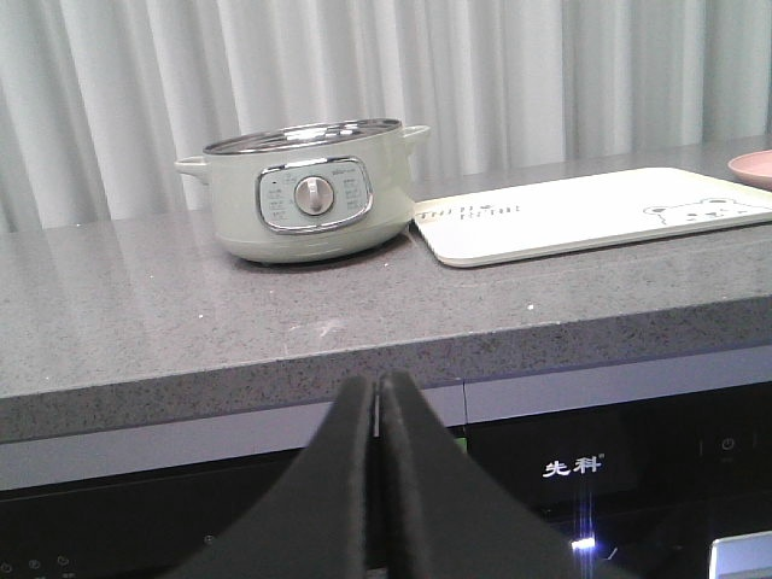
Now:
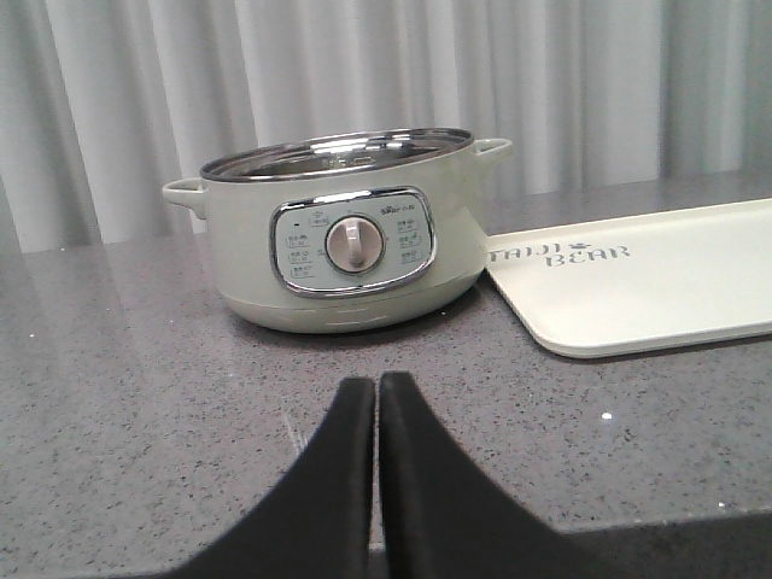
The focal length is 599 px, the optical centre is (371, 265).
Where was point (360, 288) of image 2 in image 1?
[318, 227]
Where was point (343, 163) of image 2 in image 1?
[307, 142]
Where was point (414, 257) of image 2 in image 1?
[356, 205]
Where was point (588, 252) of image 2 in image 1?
[491, 210]
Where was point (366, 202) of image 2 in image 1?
[321, 166]
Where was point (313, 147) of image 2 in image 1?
[285, 134]
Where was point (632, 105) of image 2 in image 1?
[542, 102]
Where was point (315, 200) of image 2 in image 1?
[286, 166]
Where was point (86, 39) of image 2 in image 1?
[97, 50]
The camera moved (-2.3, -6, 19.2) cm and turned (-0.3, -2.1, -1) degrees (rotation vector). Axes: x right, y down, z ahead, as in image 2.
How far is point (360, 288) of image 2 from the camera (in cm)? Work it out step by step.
Match in image 1: (318, 227)
Lens distortion: small
Without the rotation = (318, 227) rotated by (0.3, 2.1, 1) degrees = (341, 223)
Shift in y = 223 - 288 = -65 px
Pixels from centre = 223 - 265 = -42 px
Depth = (focal length * move down - pixels from centre * move ahead) / shift = (599 * (-6) - (-42) * 19.2) / (-65) = (-3594 - (-806.4)) / (-65) = -2787.6 / (-65) = 42.9 cm
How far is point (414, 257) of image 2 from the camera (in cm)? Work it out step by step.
Match in image 1: (356, 205)
Lens distortion: small
Without the rotation = (356, 205) rotated by (0.3, 2.1, 1) degrees = (379, 202)
Shift in y = 202 - 257 = -55 px
Pixels from centre = 202 - 265 = -63 px
Depth = (focal length * move down - pixels from centre * move ahead) / shift = (599 * (-6) - (-63) * 19.2) / (-55) = (-3594 - (-1209.6)) / (-55) = -2384.4 / (-55) = 43.4 cm
